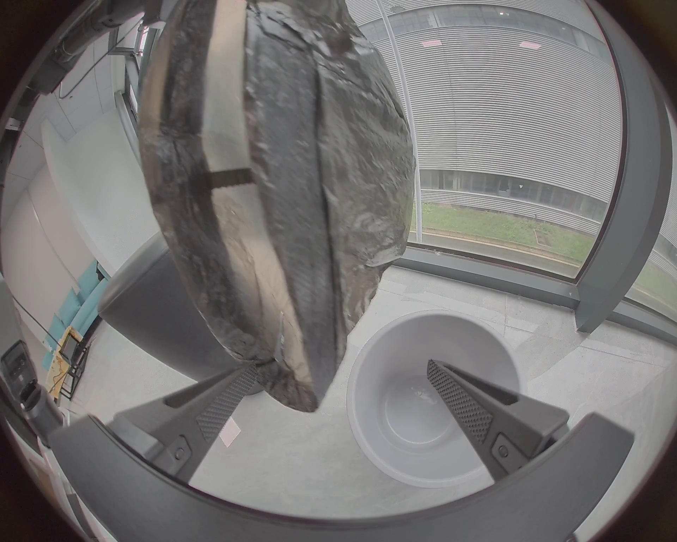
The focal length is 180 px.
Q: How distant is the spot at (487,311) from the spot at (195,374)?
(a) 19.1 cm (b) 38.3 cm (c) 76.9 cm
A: c
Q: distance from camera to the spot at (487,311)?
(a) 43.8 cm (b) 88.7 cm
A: a
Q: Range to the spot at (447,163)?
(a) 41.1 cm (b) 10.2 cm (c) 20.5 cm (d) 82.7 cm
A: a
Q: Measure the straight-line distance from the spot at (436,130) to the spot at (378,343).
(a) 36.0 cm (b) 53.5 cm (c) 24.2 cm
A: b
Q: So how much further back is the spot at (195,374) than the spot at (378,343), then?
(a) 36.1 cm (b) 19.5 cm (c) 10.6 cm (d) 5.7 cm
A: d
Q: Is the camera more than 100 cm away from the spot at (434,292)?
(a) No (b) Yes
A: a
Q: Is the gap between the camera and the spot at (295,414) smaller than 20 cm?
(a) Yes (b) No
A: b
